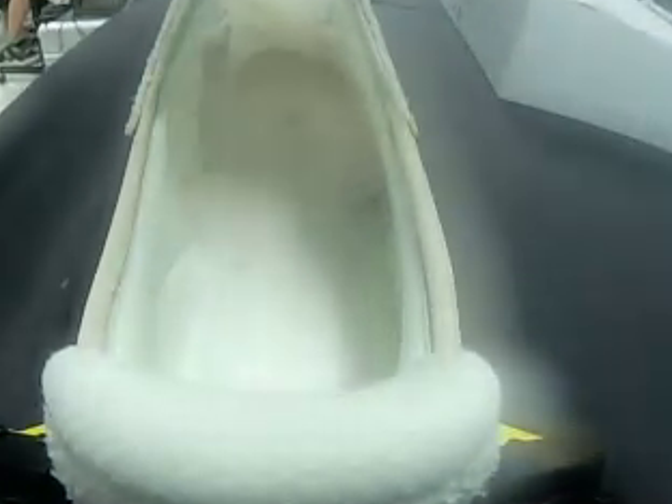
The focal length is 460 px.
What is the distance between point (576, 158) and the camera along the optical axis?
0.970 feet

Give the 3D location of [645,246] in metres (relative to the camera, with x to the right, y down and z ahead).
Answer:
(0.196, -0.002, 0.240)

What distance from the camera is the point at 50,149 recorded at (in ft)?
0.724

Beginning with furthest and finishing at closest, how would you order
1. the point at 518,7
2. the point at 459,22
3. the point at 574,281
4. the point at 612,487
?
1. the point at 459,22
2. the point at 518,7
3. the point at 574,281
4. the point at 612,487

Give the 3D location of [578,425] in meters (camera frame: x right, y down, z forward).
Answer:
(0.098, 0.069, 0.154)

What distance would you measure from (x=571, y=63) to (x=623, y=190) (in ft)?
0.355

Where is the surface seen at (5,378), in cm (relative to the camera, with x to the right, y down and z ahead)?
(-12.0, 4.8, 13.0)

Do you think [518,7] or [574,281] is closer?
[574,281]

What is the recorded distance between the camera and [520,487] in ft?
0.215

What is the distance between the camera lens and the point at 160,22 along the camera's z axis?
0.369 meters

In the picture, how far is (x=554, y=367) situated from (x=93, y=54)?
0.386 metres

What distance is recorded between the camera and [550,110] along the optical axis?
0.338 meters

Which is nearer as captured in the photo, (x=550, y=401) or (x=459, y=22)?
(x=550, y=401)

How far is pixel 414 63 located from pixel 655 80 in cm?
21.9

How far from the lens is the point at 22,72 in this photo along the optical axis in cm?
174.0

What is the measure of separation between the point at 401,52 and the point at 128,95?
0.772 feet

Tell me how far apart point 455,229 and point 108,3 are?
6.415 feet

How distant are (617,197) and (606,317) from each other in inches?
4.71

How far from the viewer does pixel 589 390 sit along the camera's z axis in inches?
6.52

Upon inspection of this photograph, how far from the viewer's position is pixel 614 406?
0.162 m

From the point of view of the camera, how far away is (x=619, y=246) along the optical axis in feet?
0.768

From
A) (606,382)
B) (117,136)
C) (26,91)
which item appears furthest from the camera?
(26,91)

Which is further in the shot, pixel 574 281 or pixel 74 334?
pixel 574 281
